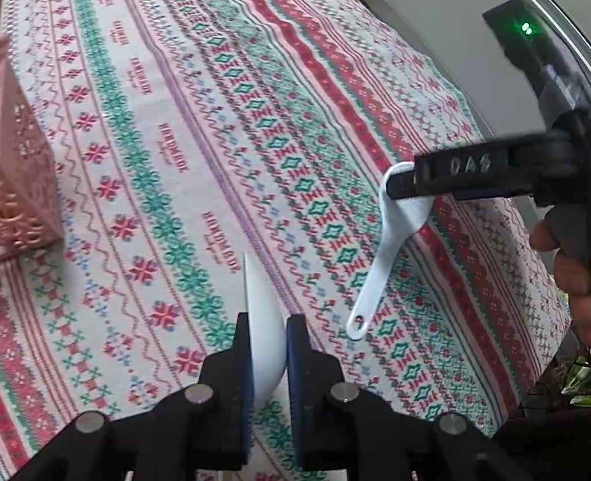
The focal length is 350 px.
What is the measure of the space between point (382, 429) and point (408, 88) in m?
0.310

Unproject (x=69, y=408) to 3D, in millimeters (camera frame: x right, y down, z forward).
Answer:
(-121, 92, 146)

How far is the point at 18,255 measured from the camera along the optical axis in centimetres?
16.1

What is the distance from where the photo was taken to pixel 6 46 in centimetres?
9.8

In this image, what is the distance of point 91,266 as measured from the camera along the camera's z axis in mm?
176

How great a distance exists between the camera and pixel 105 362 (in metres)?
0.162

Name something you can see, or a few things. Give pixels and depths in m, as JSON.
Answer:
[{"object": "tablecloth", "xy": [183, 115], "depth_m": 0.224}]

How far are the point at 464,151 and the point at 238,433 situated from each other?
154 millimetres

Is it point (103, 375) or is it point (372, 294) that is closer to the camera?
point (103, 375)

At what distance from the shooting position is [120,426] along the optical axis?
0.061 meters

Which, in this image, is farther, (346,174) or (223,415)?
(346,174)

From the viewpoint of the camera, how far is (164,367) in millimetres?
171

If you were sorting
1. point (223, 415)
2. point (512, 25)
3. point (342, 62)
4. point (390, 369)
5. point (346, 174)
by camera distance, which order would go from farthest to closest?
point (342, 62), point (346, 174), point (390, 369), point (512, 25), point (223, 415)

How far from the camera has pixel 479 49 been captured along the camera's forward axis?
0.639 m

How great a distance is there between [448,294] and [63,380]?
257mm

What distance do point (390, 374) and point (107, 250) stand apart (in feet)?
0.618

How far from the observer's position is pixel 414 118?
287 millimetres

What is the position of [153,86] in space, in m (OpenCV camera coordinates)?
(-0.102, -0.113, 0.224)
